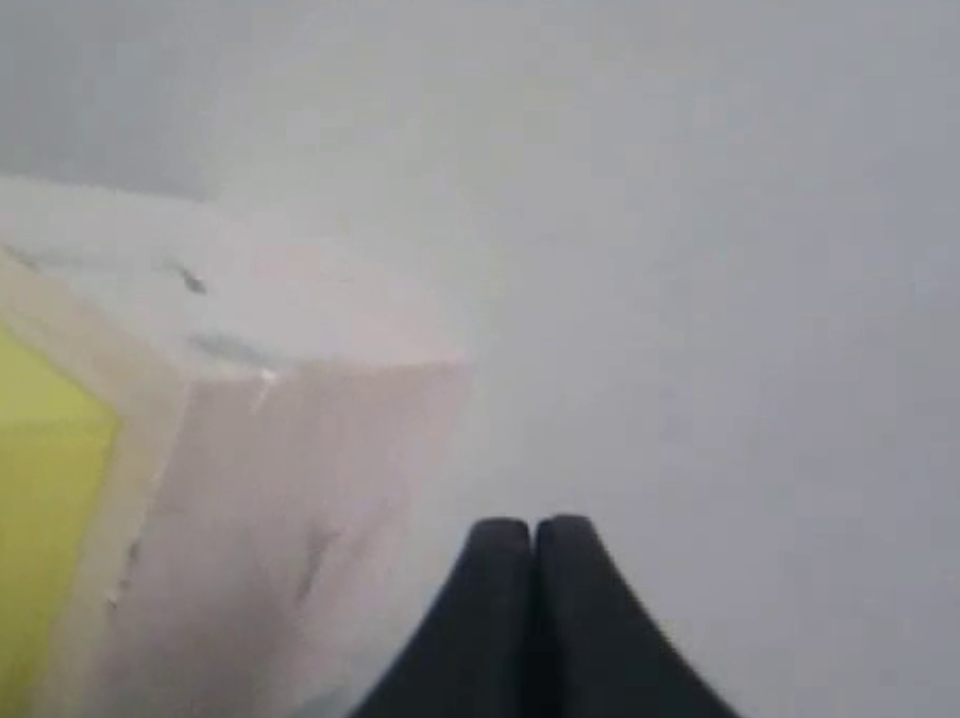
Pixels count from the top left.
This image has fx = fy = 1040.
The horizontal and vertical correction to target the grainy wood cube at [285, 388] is 1.5 inches to the left and 0.1 inches up.
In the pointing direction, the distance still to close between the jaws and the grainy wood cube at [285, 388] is 2.0 inches.
